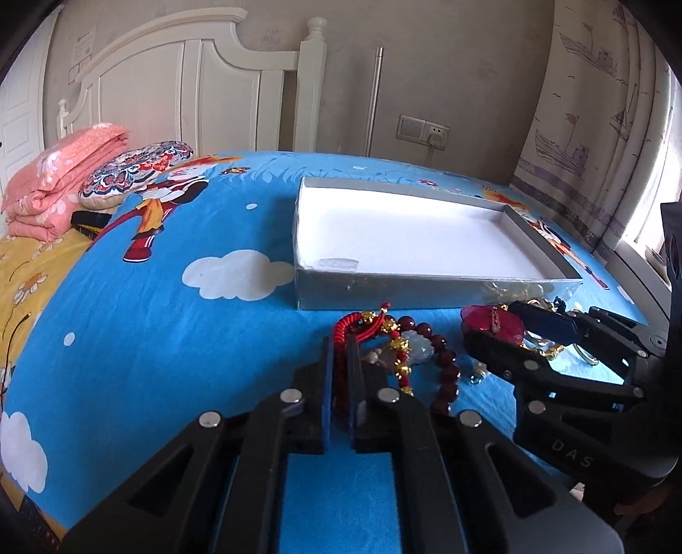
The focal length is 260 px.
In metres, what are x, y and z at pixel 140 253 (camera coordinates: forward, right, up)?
(0.190, -0.184, 0.025)

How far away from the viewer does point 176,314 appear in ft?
0.485

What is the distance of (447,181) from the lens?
18.54 inches

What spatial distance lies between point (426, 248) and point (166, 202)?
309 millimetres

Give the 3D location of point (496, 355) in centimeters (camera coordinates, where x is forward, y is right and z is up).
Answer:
(11.1, 7.9, -3.8)

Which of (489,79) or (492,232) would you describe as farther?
(489,79)

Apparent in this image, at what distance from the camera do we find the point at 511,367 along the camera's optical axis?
9.7 centimetres

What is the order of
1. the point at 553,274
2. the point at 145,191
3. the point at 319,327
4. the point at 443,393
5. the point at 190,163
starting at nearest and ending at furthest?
the point at 443,393 < the point at 319,327 < the point at 553,274 < the point at 145,191 < the point at 190,163

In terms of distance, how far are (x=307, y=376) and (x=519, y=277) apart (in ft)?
0.801

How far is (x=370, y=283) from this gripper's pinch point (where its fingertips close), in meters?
0.045

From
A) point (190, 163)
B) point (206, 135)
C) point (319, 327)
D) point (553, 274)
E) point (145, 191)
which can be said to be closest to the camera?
point (319, 327)

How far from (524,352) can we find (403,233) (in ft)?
0.581

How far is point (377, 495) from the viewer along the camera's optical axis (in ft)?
0.280

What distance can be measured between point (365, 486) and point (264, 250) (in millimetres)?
183

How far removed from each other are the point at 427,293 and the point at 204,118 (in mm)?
952

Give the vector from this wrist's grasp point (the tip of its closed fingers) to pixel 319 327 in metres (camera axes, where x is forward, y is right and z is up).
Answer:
(0.027, -0.013, 0.007)

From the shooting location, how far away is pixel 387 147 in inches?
31.22

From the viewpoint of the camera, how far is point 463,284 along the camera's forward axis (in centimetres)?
16.5

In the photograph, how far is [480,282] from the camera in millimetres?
166

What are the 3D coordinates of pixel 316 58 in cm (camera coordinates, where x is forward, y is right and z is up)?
(56.7, -7.0, 65.6)

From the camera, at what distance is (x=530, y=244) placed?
0.273m

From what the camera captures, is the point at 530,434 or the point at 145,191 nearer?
the point at 530,434

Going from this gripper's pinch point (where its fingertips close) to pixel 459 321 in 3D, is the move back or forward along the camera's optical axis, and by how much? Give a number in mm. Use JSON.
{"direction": "forward", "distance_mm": 43}

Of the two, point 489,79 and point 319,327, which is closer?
point 319,327

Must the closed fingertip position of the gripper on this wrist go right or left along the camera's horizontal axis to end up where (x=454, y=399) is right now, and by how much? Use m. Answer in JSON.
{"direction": "right", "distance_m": 0.061}

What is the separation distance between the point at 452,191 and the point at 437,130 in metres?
0.481

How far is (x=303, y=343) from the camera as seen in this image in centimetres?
14.7
